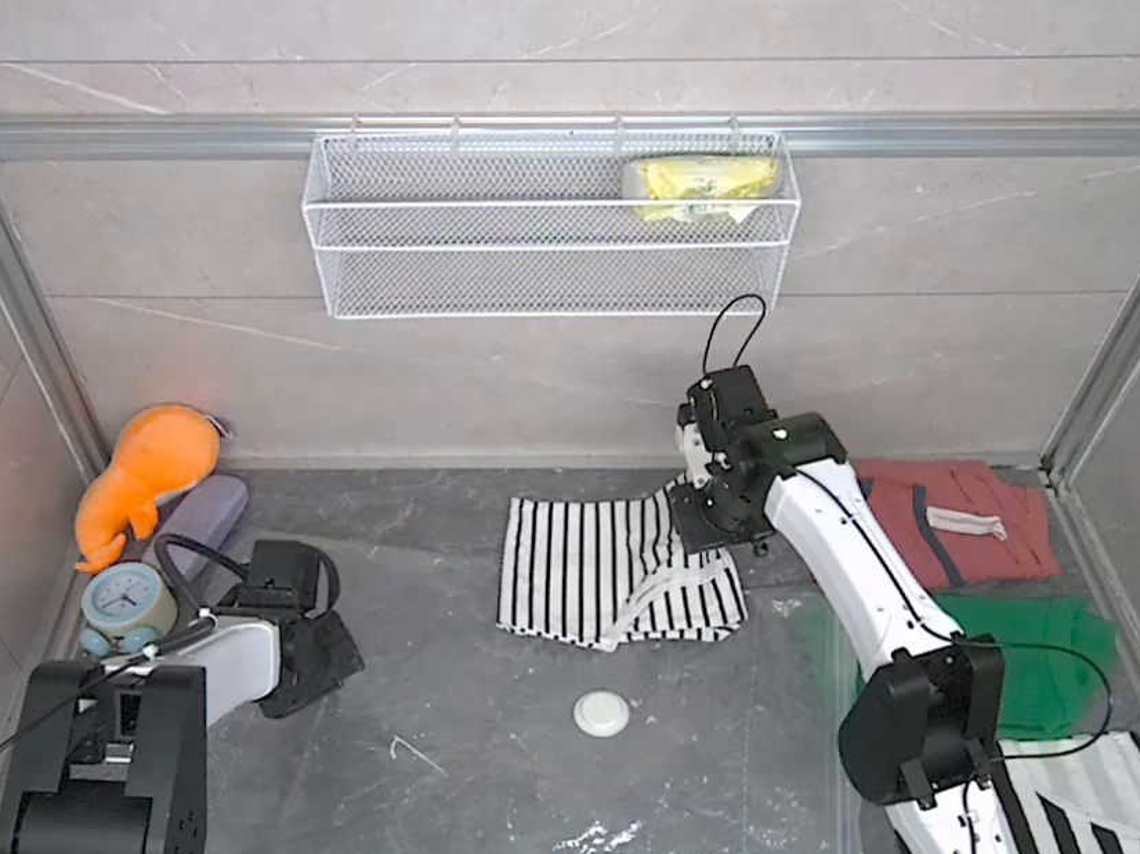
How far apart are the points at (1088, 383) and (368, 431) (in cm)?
85.6
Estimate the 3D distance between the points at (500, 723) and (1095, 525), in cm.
78.5
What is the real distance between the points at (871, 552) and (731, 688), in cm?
32.3
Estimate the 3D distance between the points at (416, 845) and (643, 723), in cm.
25.2
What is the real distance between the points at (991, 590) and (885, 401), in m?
0.253
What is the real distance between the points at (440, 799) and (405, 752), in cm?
6.5
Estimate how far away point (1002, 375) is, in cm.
117.7
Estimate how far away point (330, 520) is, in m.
1.188
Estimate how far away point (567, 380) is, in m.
1.181
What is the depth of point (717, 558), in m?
1.030
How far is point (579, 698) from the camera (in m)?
1.008
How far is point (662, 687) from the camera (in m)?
1.026
